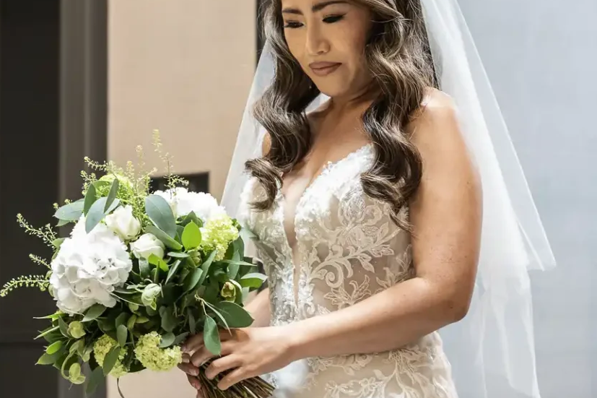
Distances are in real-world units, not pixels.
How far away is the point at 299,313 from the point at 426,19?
1.90 ft

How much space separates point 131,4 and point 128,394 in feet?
3.43

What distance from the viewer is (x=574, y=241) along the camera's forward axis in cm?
454

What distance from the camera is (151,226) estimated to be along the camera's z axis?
2.44 meters

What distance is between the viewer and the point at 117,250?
2.39 m

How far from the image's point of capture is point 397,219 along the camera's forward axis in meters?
2.61

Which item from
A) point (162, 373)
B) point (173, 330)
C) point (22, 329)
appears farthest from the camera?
point (22, 329)

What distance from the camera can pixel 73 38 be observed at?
431cm

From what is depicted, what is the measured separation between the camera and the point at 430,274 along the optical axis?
2.56m

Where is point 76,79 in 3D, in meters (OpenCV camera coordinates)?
(-0.62, -0.33, 4.30)

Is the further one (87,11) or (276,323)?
(87,11)

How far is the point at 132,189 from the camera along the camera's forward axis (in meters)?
2.49

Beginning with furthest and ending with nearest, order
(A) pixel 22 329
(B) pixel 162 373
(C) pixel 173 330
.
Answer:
(A) pixel 22 329 > (B) pixel 162 373 > (C) pixel 173 330

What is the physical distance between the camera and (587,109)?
15.2 feet

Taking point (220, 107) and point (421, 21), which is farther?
point (220, 107)

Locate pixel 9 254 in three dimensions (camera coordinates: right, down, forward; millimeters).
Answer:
(-995, 191, 5312)

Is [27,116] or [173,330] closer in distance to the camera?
[173,330]

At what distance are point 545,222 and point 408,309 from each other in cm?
197

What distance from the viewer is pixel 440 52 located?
9.35ft

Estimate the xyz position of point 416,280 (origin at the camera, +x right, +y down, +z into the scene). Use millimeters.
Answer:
(192, 134, 2557)

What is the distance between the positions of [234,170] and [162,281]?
633mm

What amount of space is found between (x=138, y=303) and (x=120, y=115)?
1.83 m

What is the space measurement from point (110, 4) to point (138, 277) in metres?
1.96
